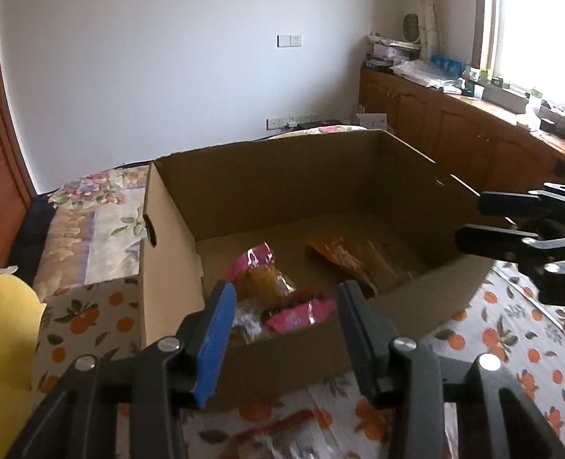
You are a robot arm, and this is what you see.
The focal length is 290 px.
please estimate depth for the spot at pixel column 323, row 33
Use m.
1.693 metres

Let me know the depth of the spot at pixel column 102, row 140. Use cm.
158.8 centimetres

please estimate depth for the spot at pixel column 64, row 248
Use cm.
64.1 centimetres

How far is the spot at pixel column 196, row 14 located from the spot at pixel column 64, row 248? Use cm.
151.9 centimetres

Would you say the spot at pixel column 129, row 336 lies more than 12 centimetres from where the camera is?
yes

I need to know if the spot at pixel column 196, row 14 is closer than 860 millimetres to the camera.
no

